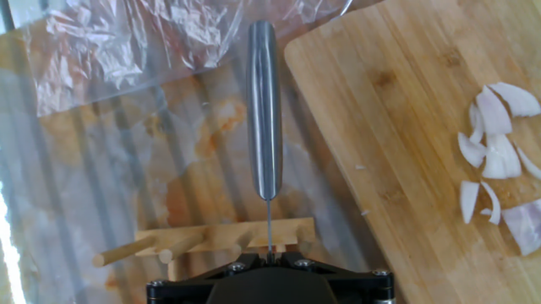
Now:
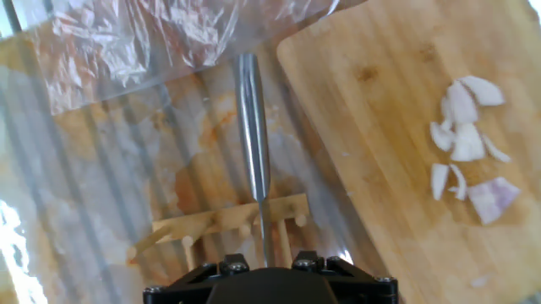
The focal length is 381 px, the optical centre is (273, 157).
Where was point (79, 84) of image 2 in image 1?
[70, 84]
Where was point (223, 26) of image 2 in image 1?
[227, 26]
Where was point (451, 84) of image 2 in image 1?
[480, 91]
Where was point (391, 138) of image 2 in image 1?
[412, 149]
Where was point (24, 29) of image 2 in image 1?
[17, 27]
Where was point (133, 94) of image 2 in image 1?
[126, 96]
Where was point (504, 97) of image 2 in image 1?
[539, 107]
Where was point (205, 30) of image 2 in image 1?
[207, 30]
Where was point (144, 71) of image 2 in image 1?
[139, 72]
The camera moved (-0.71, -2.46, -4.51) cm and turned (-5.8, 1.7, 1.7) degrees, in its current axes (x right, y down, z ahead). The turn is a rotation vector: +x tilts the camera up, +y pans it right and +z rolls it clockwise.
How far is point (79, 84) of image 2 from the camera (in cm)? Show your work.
In image 1: (70, 84)
Lens distortion: small
Without the rotation = (70, 84) rotated by (5.8, -1.7, -1.7) degrees = (47, 48)
Disparity in y = 48 − 84 = -36 px
Pixels from centre = 48 − 157 = -109 px
Depth = (focal length × move down − pixels from centre × move ahead) / disparity = (381 × (-2.46) − (-109) × (-4.51)) / (-36) = (-937.26 − 491.59) / (-36) = -1428.85 / (-36) = 39.7 cm
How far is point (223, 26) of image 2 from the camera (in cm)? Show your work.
In image 1: (227, 26)
Lens distortion: small
Without the rotation = (227, 26) rotated by (5.8, -1.7, -1.7) degrees = (209, -18)
Disparity in y = -18 − 26 = -44 px
Pixels from centre = -18 − 157 = -175 px
Depth = (focal length × move down − pixels from centre × move ahead) / disparity = (381 × (-2.46) − (-175) × (-4.51)) / (-44) = (-937.26 − 789.25) / (-44) = -1726.51 / (-44) = 39.2 cm
